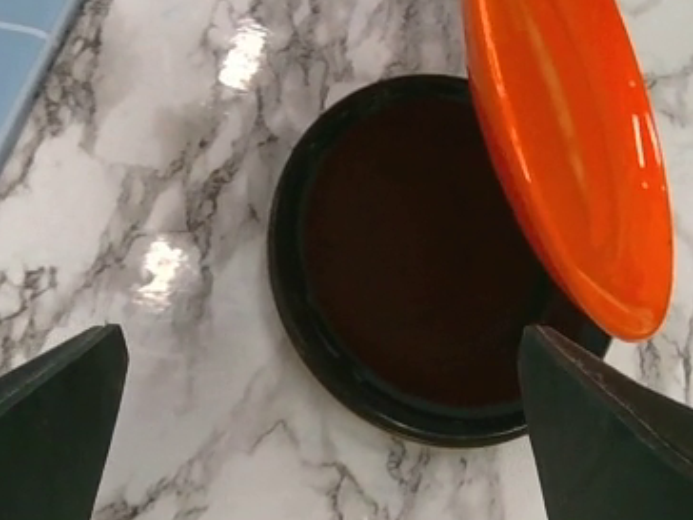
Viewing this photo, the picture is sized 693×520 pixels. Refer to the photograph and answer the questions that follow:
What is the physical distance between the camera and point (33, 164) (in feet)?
0.944

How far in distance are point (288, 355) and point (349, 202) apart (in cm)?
6.5

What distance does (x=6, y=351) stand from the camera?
26.8cm

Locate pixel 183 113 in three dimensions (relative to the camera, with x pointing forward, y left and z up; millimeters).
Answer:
(309, 68, 61)

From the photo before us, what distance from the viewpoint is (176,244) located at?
0.964 feet

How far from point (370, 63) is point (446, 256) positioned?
0.323ft

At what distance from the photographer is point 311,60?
1.087 feet

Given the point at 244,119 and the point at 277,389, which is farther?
the point at 244,119

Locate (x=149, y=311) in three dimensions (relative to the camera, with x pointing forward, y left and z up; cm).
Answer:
(28.4, 7.5, -2.0)

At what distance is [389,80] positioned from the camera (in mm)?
306

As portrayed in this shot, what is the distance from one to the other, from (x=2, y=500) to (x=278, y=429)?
188 millimetres

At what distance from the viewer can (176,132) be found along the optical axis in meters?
0.306

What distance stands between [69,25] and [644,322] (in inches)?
9.82

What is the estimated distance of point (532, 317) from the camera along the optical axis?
306 millimetres

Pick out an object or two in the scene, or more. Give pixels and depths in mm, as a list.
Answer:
- orange-red plate (566, 109): 251 mm
- glossy black plate (404, 263): 301 mm

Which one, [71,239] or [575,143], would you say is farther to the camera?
[71,239]

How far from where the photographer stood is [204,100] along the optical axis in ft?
1.027

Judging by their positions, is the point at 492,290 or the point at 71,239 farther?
the point at 492,290
